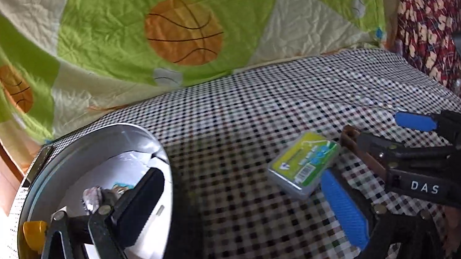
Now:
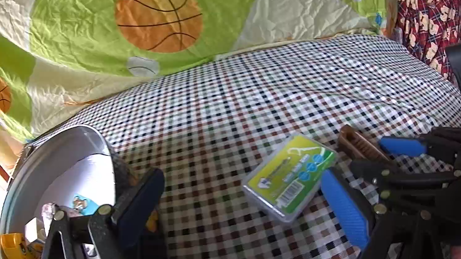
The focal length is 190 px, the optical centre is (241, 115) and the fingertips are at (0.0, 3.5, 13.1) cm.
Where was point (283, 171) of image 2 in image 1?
[298, 157]
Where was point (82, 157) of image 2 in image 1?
[114, 155]
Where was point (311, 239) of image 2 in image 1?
[322, 211]
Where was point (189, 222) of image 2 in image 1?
[221, 203]
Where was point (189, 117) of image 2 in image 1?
[215, 121]
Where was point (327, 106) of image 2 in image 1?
[331, 111]
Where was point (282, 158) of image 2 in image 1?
[297, 148]
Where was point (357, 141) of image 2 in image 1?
[357, 137]
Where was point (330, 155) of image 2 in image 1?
[335, 146]
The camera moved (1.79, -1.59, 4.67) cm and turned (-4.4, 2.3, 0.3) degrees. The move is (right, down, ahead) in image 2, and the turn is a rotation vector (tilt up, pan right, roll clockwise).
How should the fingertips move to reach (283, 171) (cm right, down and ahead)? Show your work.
Same point in image 1: (298, 157)
Lens distortion: small
Corrected for the turn = (298, 157) rotated by (4.4, -2.3, -0.3) degrees = (289, 141)
Parallax in y = 141 - 171 = -30 px
Pixels from centre = 141 - 115 = 26 px
Depth = (focal length * move down - pixels from centre * move ahead) / parallax = (190 * (-1.59) - 26 * 4.67) / (-30) = (-302.1 - 121.42) / (-30) = -423.52 / (-30) = 14.1 cm
Right of the camera ≈ 3.3 cm
Down from the camera ≈ 4.4 cm
From the fingertips = (right, down, depth) - fingertips = (3.3, 4.4, 14.1) - (0.0, 3.5, 13.1) = (3.3, 0.9, 1.0) cm
Between the fingers? maybe
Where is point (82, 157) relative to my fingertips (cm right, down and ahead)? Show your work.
Same point in image 1: (114, 155)
Lens distortion: too large to triangulate
Depth by eye ≈ 19.3 cm
Right of the camera ≈ -22.6 cm
Down from the camera ≈ 6.1 cm
From the fingertips = (right, down, depth) - fingertips = (-22.6, 6.1, 19.3) - (0.0, 3.5, 13.1) = (-22.6, 2.6, 6.2) cm
Between the fingers? no
